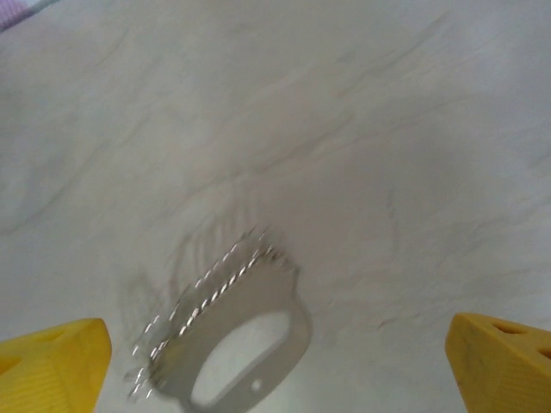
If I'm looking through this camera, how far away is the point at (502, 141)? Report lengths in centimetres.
21.2

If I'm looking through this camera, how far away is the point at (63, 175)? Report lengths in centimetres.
38.8

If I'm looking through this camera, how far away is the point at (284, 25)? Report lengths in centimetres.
30.9

